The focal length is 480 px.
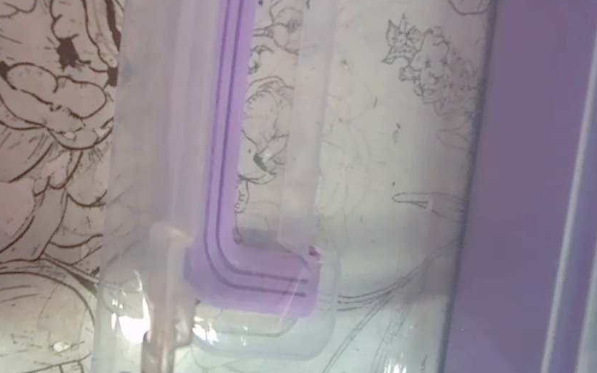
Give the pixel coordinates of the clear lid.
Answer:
(369, 126)

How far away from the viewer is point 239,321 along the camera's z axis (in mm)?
164

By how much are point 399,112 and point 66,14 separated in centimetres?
12.6

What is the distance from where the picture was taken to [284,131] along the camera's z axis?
16.2 cm

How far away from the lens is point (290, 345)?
0.180m

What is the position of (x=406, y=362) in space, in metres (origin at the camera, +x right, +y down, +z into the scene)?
(0.039, 0.065, 0.224)

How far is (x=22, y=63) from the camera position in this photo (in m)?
0.105

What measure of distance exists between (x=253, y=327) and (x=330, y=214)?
0.147 ft

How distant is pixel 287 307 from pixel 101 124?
3.48 inches

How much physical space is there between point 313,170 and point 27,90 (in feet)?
0.320

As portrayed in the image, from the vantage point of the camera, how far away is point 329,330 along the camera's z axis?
0.192 m

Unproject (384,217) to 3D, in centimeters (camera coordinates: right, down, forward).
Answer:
(2.9, 1.0, 19.9)

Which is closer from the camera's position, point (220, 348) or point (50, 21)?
point (50, 21)

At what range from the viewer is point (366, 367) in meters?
0.209

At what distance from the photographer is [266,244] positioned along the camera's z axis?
16.5 cm

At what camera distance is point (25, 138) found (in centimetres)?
10.9

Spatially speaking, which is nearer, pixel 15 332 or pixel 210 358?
pixel 15 332
